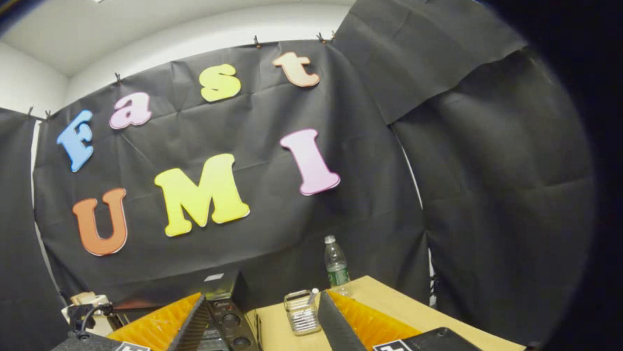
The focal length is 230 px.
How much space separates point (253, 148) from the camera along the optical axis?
0.92 meters

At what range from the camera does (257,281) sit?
2.471ft

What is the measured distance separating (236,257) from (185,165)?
479mm

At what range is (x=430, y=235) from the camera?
0.88 meters

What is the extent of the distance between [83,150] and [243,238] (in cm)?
91.0

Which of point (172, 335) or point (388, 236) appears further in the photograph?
point (388, 236)

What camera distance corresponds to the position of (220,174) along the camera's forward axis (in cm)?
85.3

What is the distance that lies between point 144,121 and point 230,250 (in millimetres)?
782

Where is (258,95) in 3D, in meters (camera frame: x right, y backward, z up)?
(-0.229, -0.987, 0.437)

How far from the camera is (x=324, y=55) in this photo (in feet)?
3.73

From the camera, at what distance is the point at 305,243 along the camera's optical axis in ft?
2.74

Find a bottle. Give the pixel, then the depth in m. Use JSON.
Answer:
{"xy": [335, 264], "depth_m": 0.609}

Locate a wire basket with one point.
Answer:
(301, 312)

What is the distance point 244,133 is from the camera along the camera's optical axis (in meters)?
0.93

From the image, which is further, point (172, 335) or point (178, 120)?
point (178, 120)

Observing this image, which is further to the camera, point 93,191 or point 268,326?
point 93,191

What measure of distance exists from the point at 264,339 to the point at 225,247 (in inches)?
17.39

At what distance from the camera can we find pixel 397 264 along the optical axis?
863 mm

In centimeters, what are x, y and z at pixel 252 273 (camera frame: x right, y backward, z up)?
(-21.3, -75.8, -42.0)
